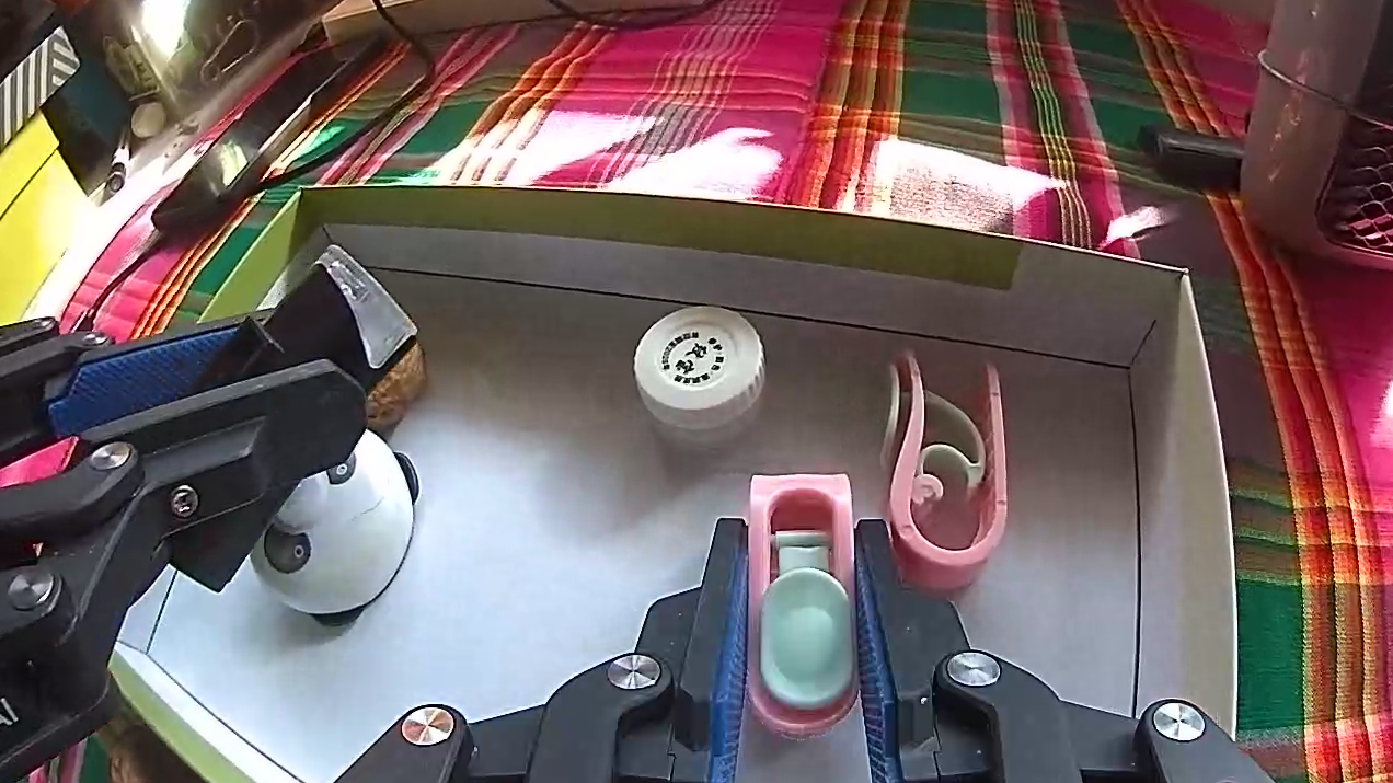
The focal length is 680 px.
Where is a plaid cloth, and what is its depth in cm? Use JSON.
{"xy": [1006, 90], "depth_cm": 23.6}
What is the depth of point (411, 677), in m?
0.115
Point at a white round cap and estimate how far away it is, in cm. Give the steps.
Pixel: (697, 361)
Opposite edges: (634, 370), (763, 370)
Size in pixels = 763 − 634 = 129 px
Actual size ≈ 2.6 cm
Distance = focal length × actual size ÷ size in pixels = 680 × 2.6 ÷ 129 = 13.7 cm
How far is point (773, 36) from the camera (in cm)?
26.3
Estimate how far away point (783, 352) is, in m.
0.158
